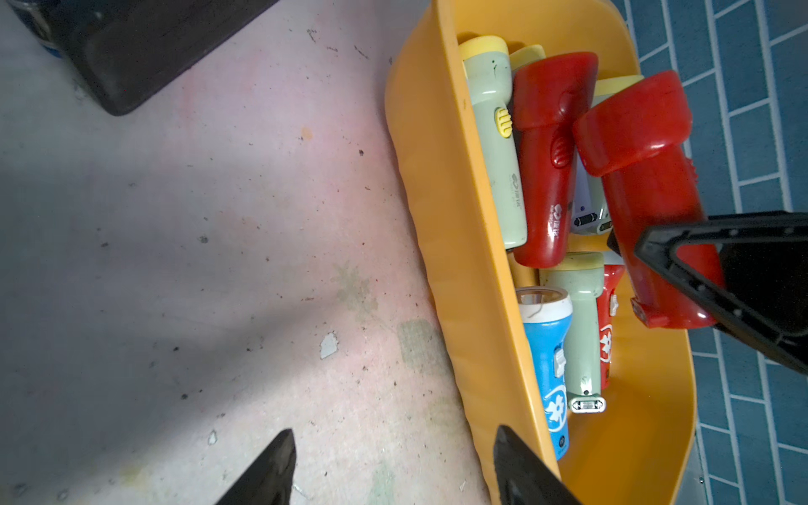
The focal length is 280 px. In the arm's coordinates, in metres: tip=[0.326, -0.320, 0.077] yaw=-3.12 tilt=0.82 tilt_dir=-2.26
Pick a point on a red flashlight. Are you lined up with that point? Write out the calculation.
Red flashlight: pixel (554, 85)
Going straight down, the gripper lands at: (324, 386)
Gap right in the picture ≈ 0.111 m
Gap up in the picture ≈ 0.163 m
Picture right, in the arm's axes = (cos(yaw), sin(yaw)) = (cos(-3.12), sin(-3.12)) = (-1.000, -0.022)
Picture up, in the arm's axes = (-sin(yaw), cos(yaw)) = (0.022, -1.000)
Move = gap right · picture right + gap up · picture up = 0.111 · (-1.000, -0.022) + 0.163 · (0.022, -1.000) = (-0.107, -0.165) m
Goal = tip + move = (0.326, -0.320) + (-0.107, -0.165) = (0.219, -0.485) m
Distance to move = √((-0.107)² + (-0.165)²) = 0.197 m
Lined up (within 0.02 m)? 0.197 ≥ 0.02, so no
